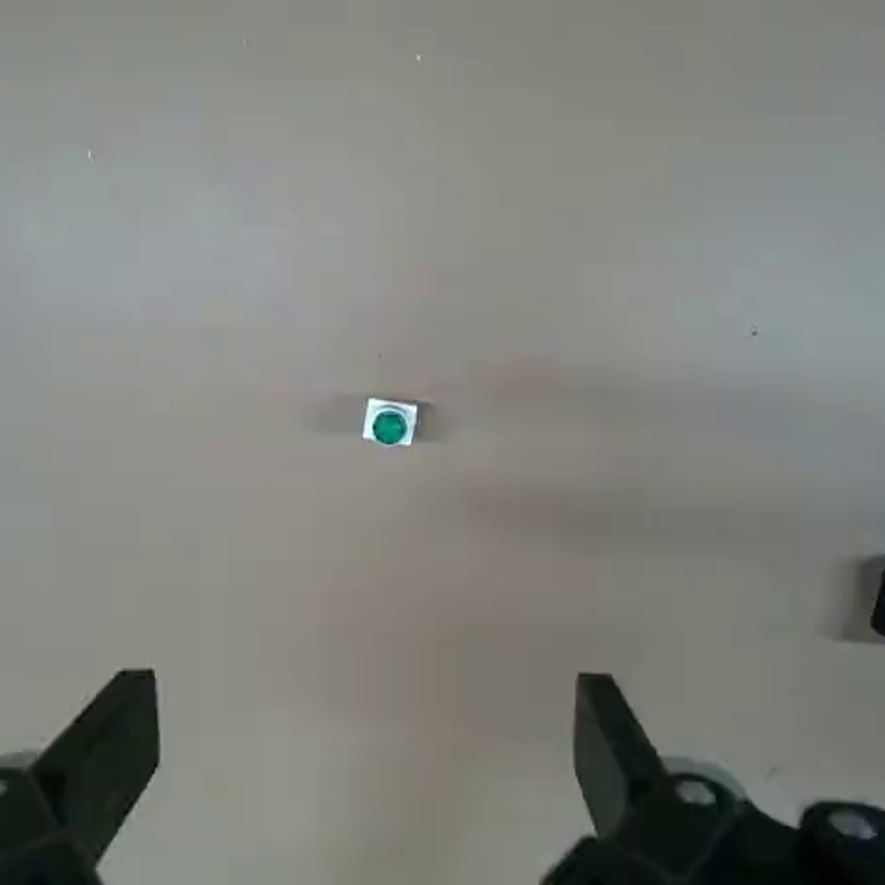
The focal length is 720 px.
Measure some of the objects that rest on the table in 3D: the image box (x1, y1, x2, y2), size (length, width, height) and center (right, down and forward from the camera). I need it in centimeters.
- white cube: [363, 398, 419, 448], [3.8, 2.8, 7.6], [-3.8, -1.8, 53.9] cm

